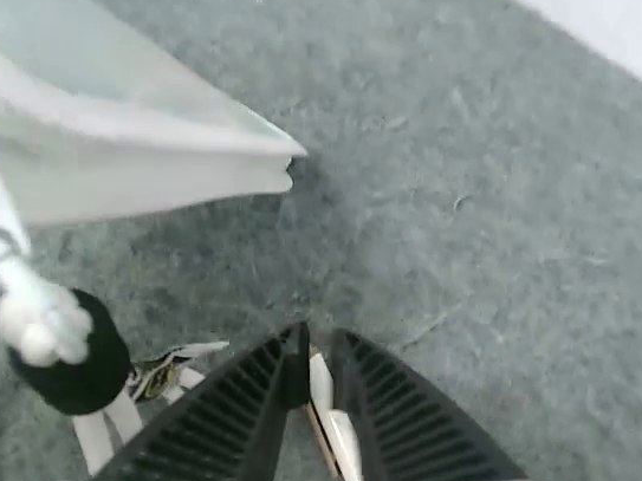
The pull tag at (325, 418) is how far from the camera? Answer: 0.22 meters
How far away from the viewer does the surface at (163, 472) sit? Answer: 0.08 meters
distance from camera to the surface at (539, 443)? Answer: 0.24 meters
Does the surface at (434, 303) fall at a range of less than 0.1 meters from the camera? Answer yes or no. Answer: No
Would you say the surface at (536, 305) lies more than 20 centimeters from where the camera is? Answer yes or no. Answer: Yes
